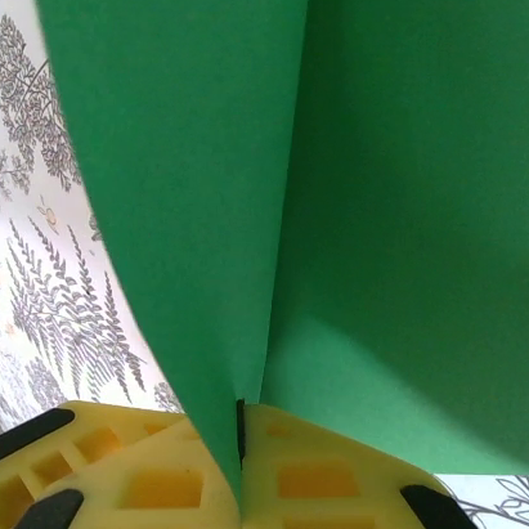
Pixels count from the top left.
offset from gripper axis to the paper at (398, 185) (centimetres; use signs: + is right and up) = (2.7, 4.3)
the paper at (398, 185) offset from the fingertips along pointing direction (centimetres) = 1.3
